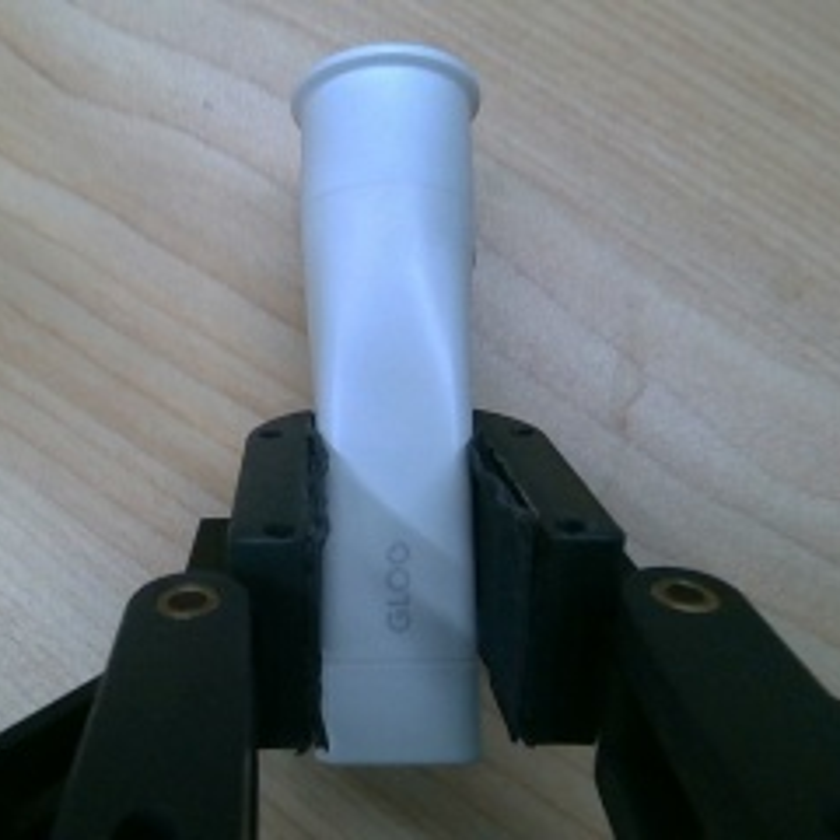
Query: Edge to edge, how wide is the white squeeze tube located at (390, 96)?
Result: 17 mm, roughly.
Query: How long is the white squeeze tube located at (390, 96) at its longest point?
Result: 86 mm.
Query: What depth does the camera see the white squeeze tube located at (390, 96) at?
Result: 100 mm from the camera.
